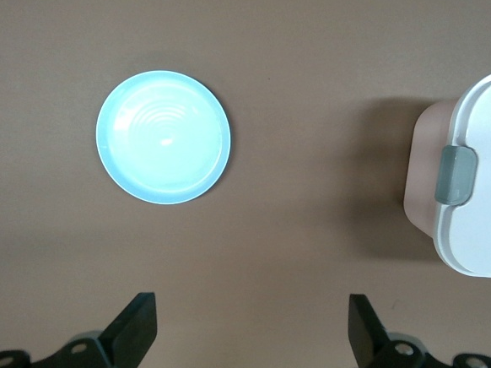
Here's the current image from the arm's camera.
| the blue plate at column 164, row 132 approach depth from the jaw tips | 31.4 cm |
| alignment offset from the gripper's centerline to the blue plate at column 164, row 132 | left 14.5 cm, then up 11.6 cm |
